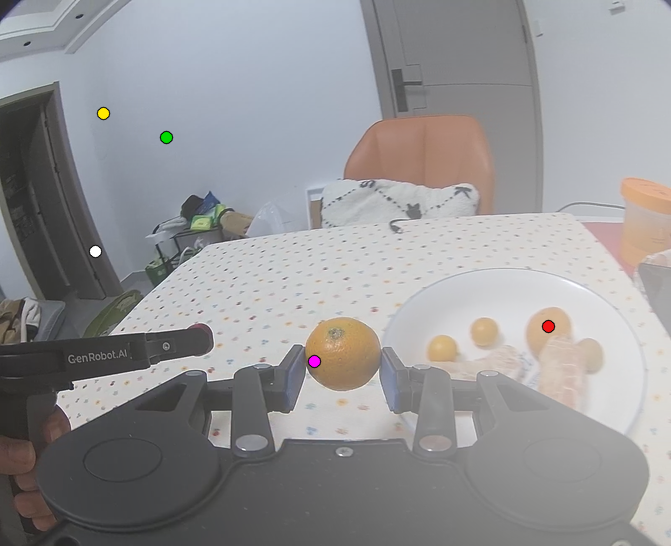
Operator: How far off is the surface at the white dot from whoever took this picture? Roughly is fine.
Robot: 7 ft
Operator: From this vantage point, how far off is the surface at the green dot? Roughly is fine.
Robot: 6 ft
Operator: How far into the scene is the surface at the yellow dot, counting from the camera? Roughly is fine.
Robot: 5 ft
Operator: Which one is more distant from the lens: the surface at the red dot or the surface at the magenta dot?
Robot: the surface at the red dot
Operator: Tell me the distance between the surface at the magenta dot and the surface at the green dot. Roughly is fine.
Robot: 7 ft
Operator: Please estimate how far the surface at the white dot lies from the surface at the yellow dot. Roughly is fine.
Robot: 4 ft
